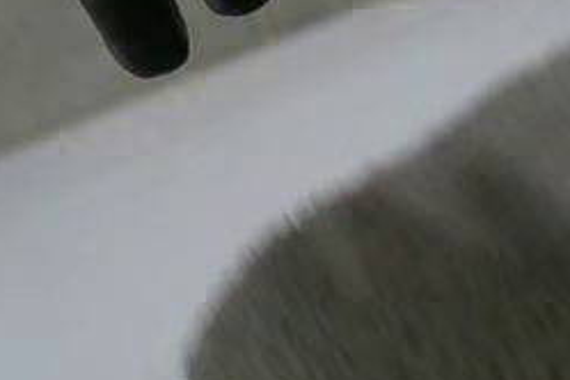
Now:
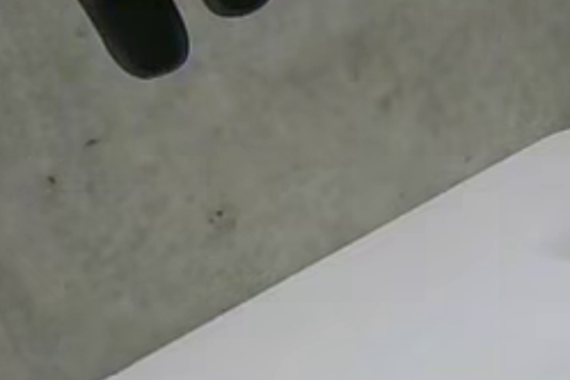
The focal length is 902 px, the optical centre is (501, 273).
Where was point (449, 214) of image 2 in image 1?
out of view
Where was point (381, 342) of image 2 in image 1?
out of view
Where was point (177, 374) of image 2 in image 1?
[421, 1]
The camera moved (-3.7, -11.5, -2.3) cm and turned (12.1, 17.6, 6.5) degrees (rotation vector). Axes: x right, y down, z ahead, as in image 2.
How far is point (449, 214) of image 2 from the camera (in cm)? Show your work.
Match in image 1: out of view, so can't triangulate
Estimated depth ≈ 84.5 cm
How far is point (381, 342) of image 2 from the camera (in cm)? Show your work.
Match in image 1: out of view, so can't triangulate
Estimated depth ≈ 61.2 cm
